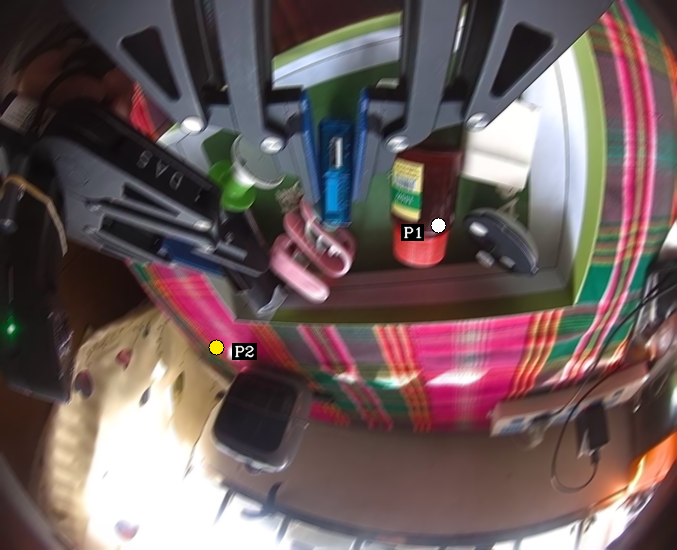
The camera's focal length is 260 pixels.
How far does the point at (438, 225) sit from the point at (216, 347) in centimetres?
36.5
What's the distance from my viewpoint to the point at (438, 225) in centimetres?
10.7
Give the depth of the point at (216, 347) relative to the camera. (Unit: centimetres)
35.1
